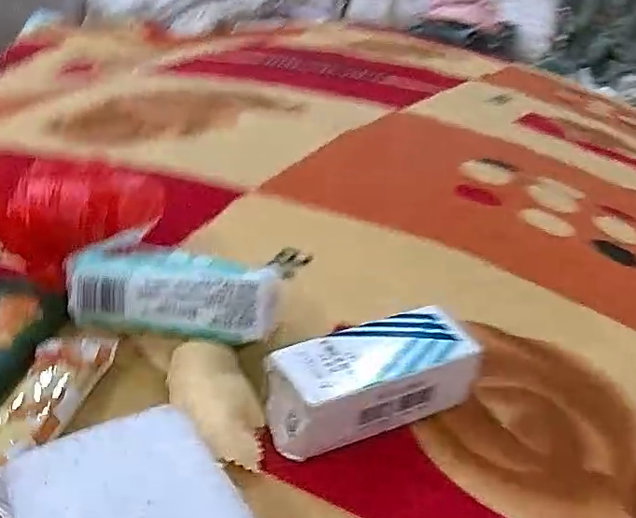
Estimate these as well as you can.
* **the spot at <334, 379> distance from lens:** 0.176 m
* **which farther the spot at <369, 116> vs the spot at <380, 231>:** The spot at <369, 116>
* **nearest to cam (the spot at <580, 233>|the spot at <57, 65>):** The spot at <580, 233>
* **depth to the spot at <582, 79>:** 1.383 m
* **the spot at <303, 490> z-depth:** 0.171 m
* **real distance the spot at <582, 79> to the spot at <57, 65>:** 1.246 m
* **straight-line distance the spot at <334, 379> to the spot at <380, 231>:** 0.162 m
